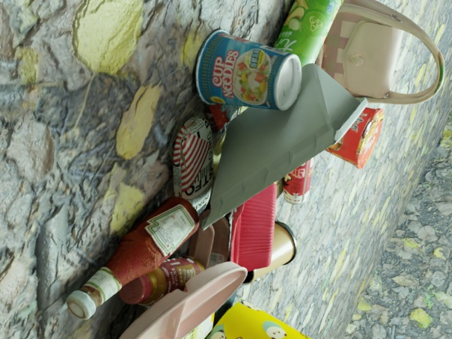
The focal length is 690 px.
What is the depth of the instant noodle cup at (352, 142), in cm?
148.5
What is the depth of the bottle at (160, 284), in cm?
93.8
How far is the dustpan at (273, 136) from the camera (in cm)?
94.3
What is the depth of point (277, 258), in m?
1.240
